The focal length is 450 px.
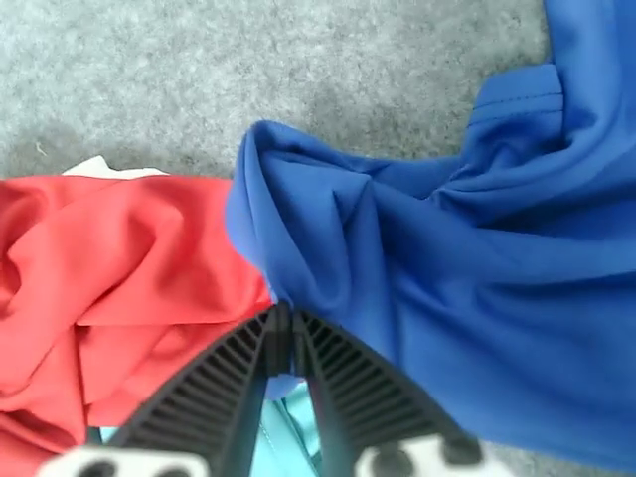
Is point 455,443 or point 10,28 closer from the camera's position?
point 455,443

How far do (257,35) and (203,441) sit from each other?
0.693ft

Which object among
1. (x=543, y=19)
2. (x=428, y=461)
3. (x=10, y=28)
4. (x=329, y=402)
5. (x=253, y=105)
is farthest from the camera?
(x=10, y=28)

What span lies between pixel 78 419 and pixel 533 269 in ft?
0.598

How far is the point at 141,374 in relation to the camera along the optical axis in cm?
17.8

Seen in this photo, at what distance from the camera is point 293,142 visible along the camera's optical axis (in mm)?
171

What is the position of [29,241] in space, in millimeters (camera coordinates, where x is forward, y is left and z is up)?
(189, 121, -1)

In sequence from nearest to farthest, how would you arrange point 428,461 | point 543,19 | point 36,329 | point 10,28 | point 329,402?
point 428,461 → point 329,402 → point 36,329 → point 543,19 → point 10,28

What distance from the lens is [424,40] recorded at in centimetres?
21.4

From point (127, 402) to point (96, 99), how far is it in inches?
6.82

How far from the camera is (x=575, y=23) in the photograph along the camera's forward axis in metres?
0.171

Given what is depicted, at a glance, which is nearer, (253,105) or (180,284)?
(180,284)

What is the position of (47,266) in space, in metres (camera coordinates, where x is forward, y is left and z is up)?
(0.176, 0.106, -0.011)

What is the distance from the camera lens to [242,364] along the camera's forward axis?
0.335 feet

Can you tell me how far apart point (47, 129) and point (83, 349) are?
0.519 feet

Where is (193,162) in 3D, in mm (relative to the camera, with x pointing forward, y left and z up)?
(242, 67, 41)

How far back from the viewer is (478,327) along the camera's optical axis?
16.8 centimetres

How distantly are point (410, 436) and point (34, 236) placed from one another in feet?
0.575

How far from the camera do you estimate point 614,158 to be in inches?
6.47

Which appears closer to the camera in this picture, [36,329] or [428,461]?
[428,461]

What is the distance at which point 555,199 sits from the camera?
170 millimetres

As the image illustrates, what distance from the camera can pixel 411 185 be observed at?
187mm

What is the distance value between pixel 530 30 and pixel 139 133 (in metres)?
0.204
